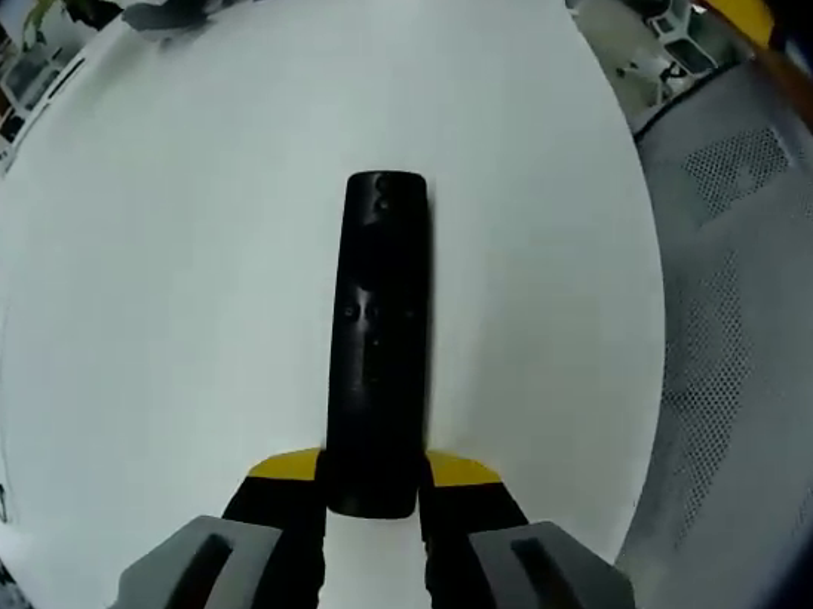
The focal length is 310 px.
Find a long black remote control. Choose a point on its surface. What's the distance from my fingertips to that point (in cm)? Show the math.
Where the fingertips would meet: pixel (372, 413), depth ≈ 12.4 cm
Long black remote control: pixel (377, 344), depth ≈ 11.3 cm
Forward = object depth - fingertip depth = 11.3 - 12.4 = -1.1 cm
Right of the fingertips ≈ 0.2 cm
Down from the fingertips ≈ -3.2 cm
Straight-line distance = √(forward² + right² + down²) = √((-1.1)² + 0.2² + (-3.2)²) = 3.4 cm
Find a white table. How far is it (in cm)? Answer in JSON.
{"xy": [156, 286], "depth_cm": 15.1}
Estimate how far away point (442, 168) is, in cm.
16.0
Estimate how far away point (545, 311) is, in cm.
14.0
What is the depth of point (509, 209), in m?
0.153
